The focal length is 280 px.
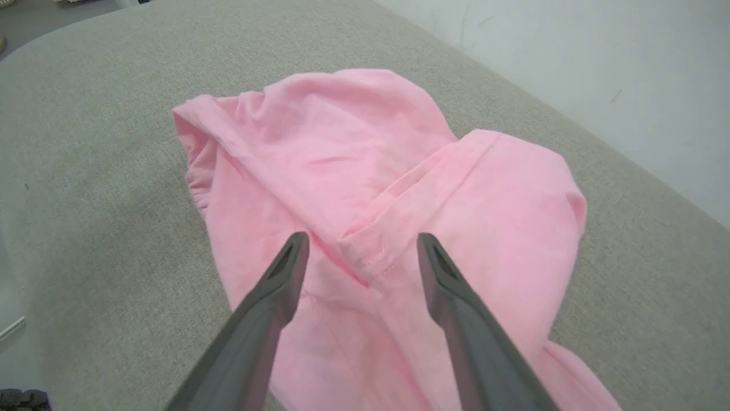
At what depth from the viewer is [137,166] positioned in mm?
194

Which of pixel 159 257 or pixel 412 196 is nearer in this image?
pixel 412 196

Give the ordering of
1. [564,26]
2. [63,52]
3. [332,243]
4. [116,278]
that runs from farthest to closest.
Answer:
[564,26] → [63,52] → [116,278] → [332,243]

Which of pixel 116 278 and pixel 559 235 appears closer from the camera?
pixel 559 235

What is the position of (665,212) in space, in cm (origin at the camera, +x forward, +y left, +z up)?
(22.5, -25.6, -0.7)

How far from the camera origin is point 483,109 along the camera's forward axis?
0.263 m

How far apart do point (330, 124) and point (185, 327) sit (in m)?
0.135

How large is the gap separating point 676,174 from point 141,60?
0.640 metres

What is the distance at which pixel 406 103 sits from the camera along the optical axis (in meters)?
0.167

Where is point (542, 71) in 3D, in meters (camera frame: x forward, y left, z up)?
(0.413, -0.270, 0.199)

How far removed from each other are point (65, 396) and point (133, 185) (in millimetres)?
125

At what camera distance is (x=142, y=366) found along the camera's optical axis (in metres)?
0.141

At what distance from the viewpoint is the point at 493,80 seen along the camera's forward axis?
30.9 centimetres

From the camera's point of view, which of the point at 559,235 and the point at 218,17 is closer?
the point at 559,235

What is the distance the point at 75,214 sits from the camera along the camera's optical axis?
0.595 feet

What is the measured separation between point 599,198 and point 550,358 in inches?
5.79

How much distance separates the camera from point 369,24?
0.348 m

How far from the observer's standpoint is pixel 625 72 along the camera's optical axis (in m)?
0.341

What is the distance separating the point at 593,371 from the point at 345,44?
33.5cm

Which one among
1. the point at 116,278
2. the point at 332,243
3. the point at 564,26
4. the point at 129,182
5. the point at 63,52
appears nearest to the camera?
the point at 332,243

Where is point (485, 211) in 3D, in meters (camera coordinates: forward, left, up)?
(0.136, -0.059, -0.004)

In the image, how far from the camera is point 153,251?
166 millimetres

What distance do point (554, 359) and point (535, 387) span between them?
0.115 meters
